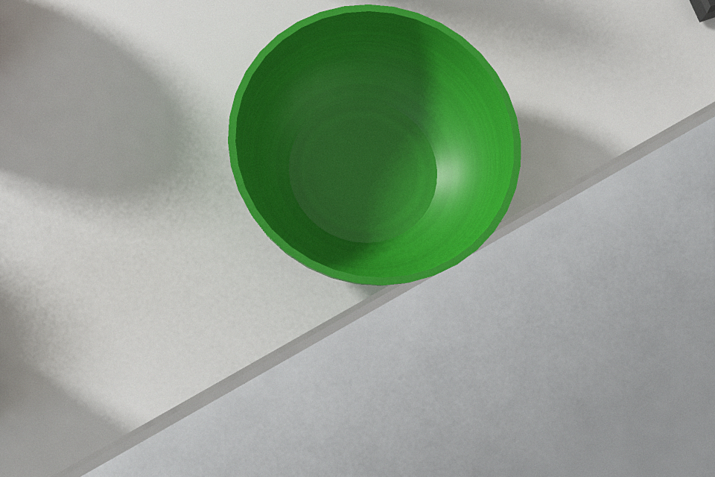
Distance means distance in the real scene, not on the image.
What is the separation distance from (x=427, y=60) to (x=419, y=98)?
0.059 ft

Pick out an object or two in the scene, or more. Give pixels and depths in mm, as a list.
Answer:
- bowl (374,144): 704 mm

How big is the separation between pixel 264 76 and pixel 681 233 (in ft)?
2.690

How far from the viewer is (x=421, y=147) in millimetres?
707

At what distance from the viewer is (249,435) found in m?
1.334

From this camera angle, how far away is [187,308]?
67.8cm

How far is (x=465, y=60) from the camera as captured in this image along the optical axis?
686mm

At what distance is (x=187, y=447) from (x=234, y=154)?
27.70 inches

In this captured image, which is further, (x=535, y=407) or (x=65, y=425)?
(x=535, y=407)

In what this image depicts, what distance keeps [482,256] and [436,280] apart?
1.78 inches

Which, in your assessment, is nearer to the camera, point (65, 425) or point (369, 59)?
point (65, 425)

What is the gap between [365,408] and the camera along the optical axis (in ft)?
4.438

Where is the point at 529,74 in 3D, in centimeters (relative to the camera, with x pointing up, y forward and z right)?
(7.1, 72.7, 7.5)

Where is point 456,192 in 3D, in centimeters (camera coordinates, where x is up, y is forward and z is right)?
(1.9, 69.6, 4.1)

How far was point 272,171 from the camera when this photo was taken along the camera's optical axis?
688 mm

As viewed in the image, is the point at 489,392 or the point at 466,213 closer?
the point at 466,213

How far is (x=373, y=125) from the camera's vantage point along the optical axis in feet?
2.319

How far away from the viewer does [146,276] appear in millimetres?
680
